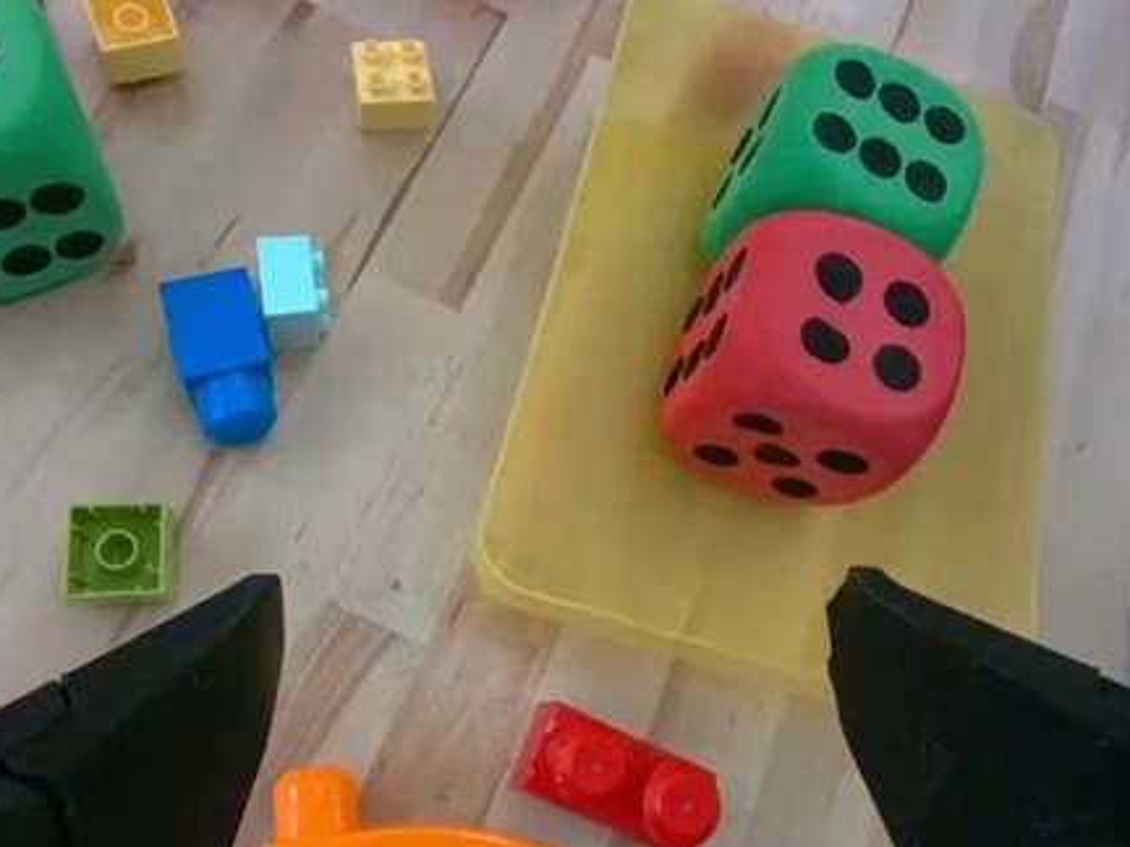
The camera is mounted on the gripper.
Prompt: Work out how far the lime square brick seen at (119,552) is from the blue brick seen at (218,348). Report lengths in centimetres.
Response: ~7.7 cm

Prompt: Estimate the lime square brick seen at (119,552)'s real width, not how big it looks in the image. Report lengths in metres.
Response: ~0.034 m

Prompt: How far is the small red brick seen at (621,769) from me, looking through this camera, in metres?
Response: ~0.271 m

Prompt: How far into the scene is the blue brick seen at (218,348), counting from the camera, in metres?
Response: ~0.297 m

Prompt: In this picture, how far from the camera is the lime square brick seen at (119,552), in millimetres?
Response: ~285 mm

